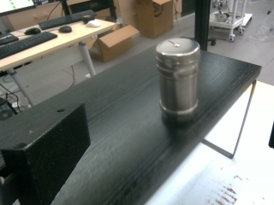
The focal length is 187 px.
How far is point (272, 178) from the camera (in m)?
0.368
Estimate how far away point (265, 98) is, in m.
0.558
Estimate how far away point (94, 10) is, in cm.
230.3
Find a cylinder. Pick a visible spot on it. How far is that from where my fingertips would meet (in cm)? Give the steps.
Where the fingertips would meet: pixel (176, 115), depth ≈ 11.4 cm
Cylinder: pixel (177, 80), depth ≈ 17.0 cm
Ahead = object depth - fingertip depth = 17.0 - 11.4 = 5.6 cm
Right of the fingertips ≈ 0.6 cm
Down from the fingertips ≈ -2.8 cm
Straight-line distance = √(ahead² + right² + down²) = √(5.6² + 0.6² + (-2.8)²) = 6.3 cm
